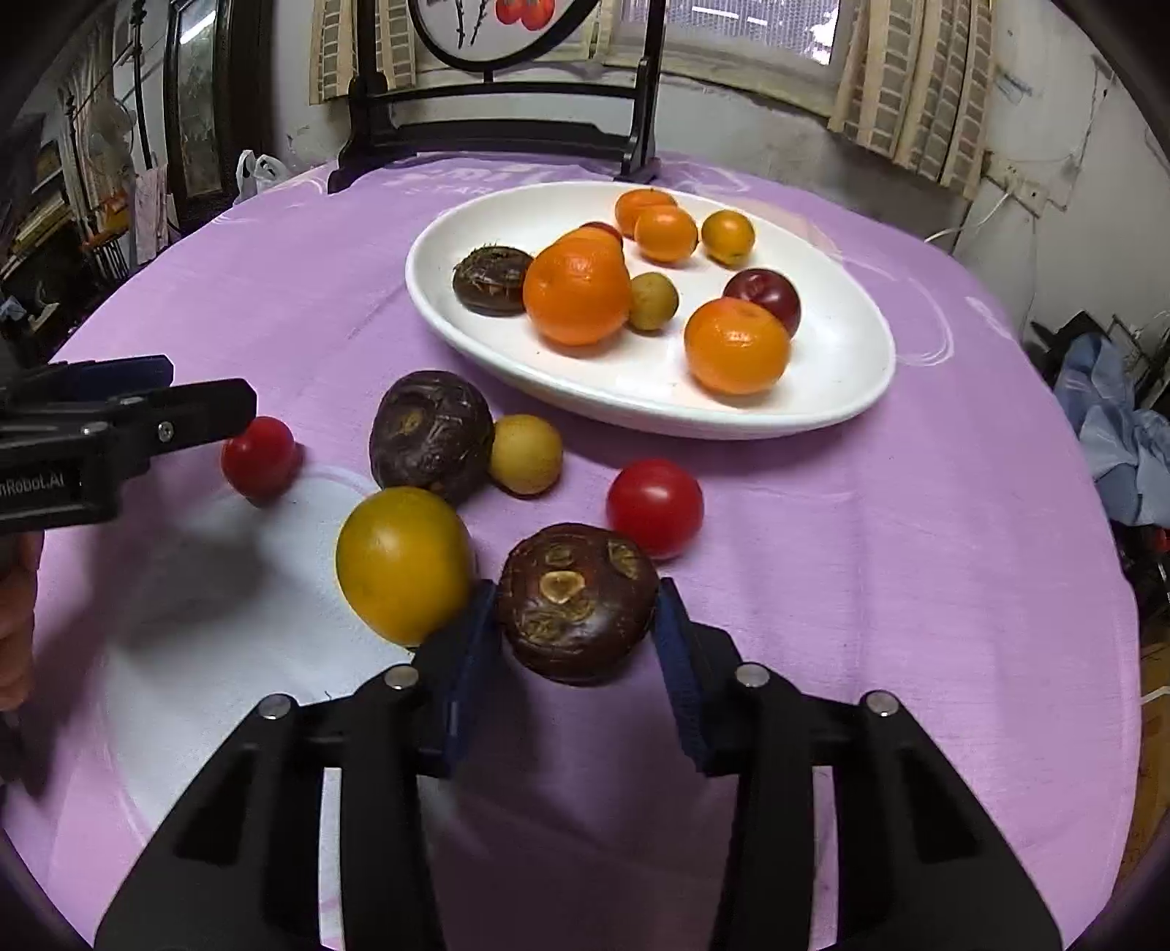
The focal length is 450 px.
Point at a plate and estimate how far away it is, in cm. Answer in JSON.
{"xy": [631, 381], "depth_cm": 18.0}
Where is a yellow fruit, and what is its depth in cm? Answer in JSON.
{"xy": [404, 546], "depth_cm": 9.9}
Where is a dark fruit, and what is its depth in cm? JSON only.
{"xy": [432, 434], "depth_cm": 12.6}
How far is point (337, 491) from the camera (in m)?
0.144
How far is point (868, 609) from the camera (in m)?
0.126
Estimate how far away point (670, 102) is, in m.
0.715
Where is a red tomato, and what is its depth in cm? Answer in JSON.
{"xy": [656, 500], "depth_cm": 12.3}
